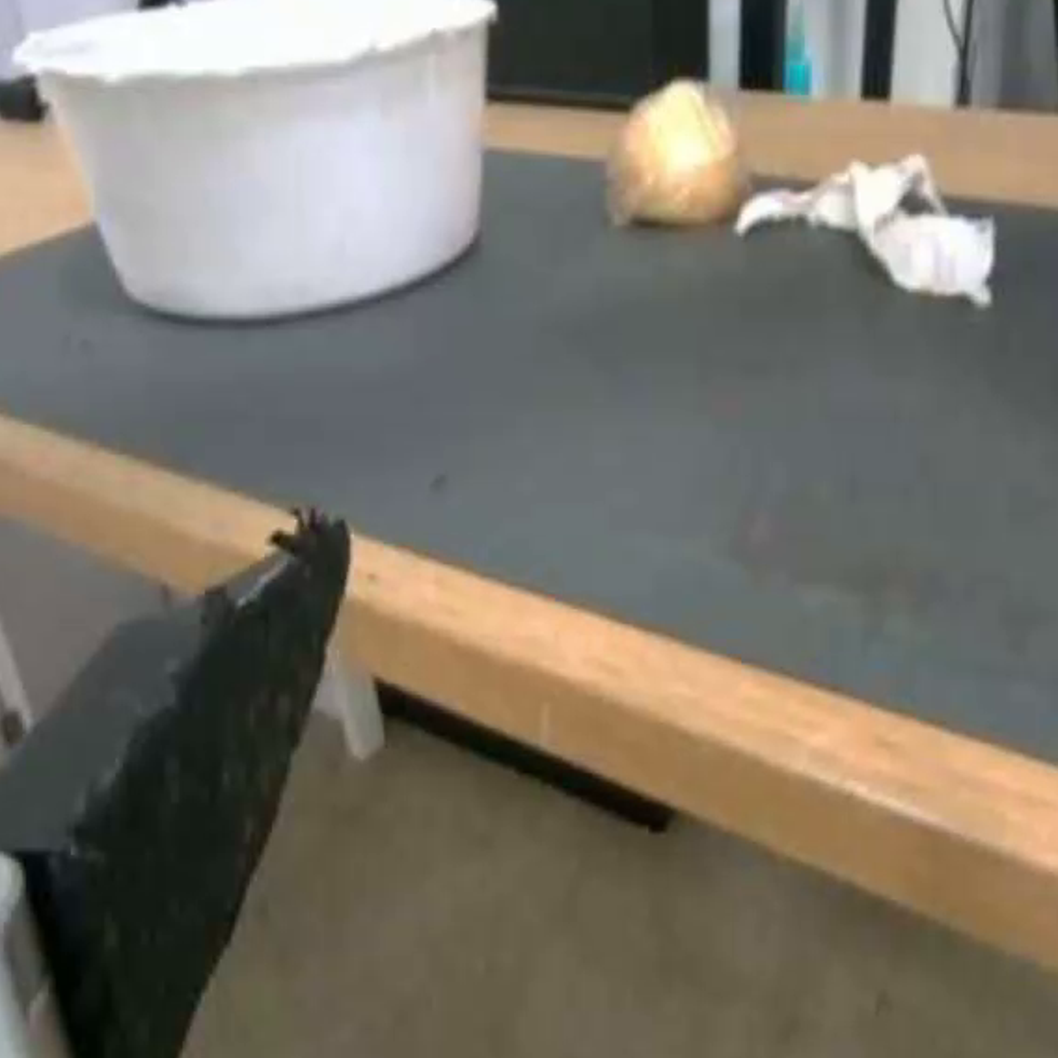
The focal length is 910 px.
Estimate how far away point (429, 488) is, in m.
0.320
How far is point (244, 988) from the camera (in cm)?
109.6
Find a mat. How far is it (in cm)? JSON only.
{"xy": [729, 436], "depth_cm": 33.9}
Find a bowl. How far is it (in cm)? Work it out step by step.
Pixel: (272, 142)
Opposite edges: (88, 188), (485, 104)
Apparent span = √((485 − 88)² + (188 − 104)²) = 406 px
True span ≈ 18.9 cm
Distance from the camera = focal length × true span / apparent span = 910 × 18.9 / 406 = 42.4 cm
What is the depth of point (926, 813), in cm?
21.1
